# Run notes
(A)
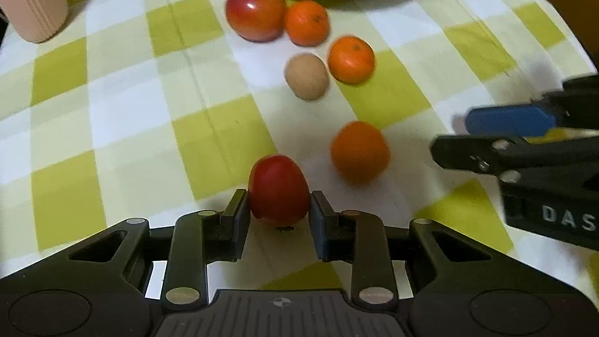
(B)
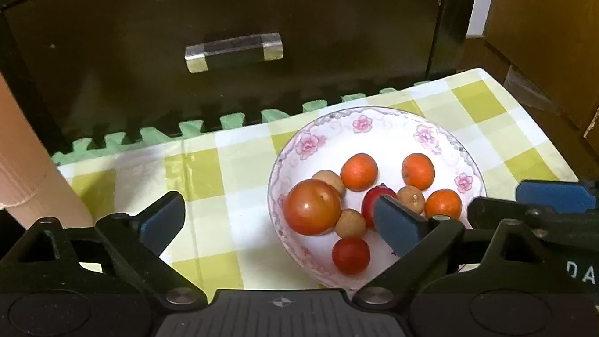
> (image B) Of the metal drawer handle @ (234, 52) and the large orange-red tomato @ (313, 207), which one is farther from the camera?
the metal drawer handle
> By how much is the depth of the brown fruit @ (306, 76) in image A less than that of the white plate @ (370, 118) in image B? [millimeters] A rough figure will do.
111 millimeters
